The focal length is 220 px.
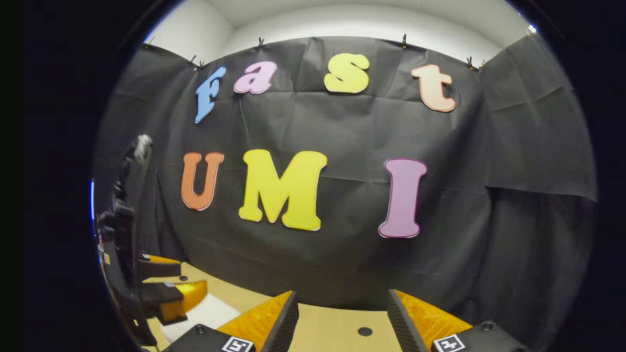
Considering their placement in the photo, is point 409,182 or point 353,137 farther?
point 353,137

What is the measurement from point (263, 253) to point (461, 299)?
891mm

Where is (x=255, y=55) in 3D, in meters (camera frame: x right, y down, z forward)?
(-0.361, -0.797, 0.985)

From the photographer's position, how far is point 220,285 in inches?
29.44

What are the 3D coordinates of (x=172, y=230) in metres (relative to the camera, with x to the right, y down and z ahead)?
(-0.798, 0.302, 0.923)

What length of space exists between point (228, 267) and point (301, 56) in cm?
117.2

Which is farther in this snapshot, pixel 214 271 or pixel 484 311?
pixel 214 271

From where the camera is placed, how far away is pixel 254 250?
75.7 centimetres

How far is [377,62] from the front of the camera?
2.677 ft

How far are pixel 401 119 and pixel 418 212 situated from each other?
0.411 m

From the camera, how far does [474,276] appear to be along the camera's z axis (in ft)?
1.926

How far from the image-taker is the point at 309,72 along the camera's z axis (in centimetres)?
85.2

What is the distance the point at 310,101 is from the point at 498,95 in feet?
2.973

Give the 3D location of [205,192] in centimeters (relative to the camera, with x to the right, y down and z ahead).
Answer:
(-49.8, 7.2, 86.7)

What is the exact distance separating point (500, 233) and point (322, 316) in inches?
32.49

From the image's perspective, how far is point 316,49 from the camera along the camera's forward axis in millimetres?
882

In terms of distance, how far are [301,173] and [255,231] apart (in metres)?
0.311

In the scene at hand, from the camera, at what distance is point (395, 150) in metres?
0.714

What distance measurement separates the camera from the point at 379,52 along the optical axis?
0.827 metres

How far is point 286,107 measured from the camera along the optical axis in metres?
0.855

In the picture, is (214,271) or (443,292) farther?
(214,271)
